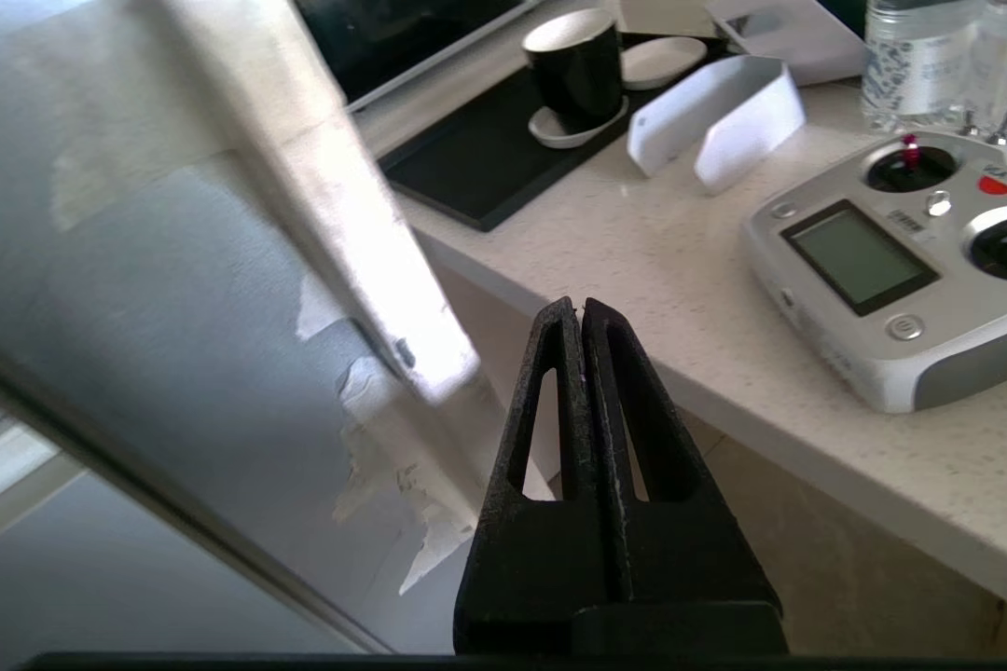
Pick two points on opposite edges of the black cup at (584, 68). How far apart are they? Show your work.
Physical span: about 8.2 cm
Endpoints: (538, 86), (619, 56)
Span in the image = sqrt((619 - 538)^2 + (86 - 56)^2) = 86 px
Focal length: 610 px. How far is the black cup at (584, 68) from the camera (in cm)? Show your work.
Depth = focal length * physical span / span in the image = 610 * 8.2 / 86 = 58.2 cm
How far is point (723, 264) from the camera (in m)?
0.429
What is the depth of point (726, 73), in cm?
53.5
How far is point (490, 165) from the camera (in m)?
0.642
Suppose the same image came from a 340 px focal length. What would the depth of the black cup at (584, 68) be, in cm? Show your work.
Depth = focal length * physical span / span in the image = 340 * 8.2 / 86 = 32.4 cm
